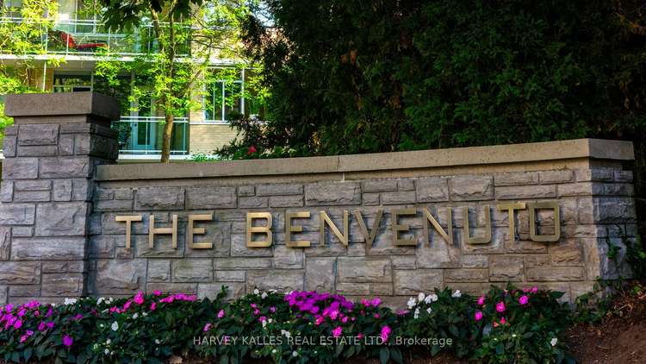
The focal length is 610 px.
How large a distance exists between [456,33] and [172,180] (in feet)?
10.0

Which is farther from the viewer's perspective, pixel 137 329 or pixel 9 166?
pixel 9 166

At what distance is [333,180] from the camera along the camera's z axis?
558cm

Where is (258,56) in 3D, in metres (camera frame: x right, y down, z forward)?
(-0.90, -1.75, 8.57)

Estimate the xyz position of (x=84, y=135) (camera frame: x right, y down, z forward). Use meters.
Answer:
(-2.33, -0.45, 6.00)

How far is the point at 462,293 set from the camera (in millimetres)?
5074

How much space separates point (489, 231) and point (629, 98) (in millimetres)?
2103

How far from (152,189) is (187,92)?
1144 cm

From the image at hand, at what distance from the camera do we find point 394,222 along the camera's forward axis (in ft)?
17.4

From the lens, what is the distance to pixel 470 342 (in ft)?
14.4

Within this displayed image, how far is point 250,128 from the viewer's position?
873cm

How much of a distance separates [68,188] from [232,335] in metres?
2.47

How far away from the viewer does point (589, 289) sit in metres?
4.81

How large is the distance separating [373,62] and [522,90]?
1.62 meters

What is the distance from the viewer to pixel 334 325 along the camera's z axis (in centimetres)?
461

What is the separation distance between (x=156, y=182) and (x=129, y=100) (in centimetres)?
1194

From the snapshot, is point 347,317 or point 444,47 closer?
point 347,317

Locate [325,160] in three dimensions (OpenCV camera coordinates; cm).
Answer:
(2, -20, 558)

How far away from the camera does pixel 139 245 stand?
5.88m

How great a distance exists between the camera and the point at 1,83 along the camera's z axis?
15.7m

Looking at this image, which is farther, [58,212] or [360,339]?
[58,212]
